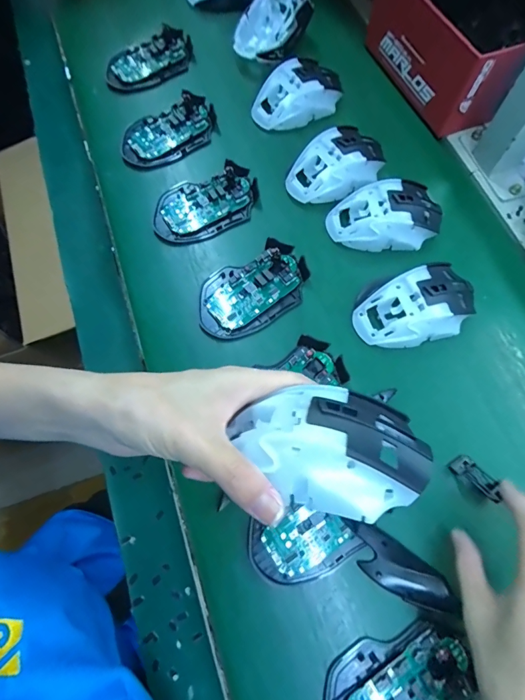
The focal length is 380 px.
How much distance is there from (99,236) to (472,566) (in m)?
0.429

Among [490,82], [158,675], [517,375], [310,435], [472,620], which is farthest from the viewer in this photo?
[490,82]

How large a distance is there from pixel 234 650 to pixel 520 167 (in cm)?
55.1

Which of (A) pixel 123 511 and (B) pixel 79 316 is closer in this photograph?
(A) pixel 123 511

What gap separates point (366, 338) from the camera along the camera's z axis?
13.81 inches

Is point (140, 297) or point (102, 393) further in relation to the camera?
point (140, 297)

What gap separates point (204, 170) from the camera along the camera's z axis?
435 mm

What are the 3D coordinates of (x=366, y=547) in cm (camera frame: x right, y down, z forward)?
(8.1, 15.3, 29.3)

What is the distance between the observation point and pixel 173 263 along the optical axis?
1.256 feet

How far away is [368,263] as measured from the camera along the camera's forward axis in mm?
395

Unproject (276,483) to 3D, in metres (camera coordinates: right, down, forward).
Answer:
(0.007, 0.064, 0.181)

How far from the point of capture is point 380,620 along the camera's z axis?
28.1 cm

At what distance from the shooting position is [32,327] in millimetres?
512

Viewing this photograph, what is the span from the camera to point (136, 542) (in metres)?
0.298

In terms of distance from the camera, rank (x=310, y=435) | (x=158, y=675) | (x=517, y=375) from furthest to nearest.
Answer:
(x=517, y=375), (x=158, y=675), (x=310, y=435)

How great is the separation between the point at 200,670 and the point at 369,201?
1.375 feet

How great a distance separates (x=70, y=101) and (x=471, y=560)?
60.3 cm

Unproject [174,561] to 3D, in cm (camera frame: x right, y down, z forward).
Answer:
(-6.8, 16.3, 29.2)

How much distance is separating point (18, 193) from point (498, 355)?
2.043 feet

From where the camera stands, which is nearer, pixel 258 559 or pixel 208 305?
pixel 258 559

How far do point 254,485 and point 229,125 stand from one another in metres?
0.428

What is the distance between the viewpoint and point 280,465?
181 mm

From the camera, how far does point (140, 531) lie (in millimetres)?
301
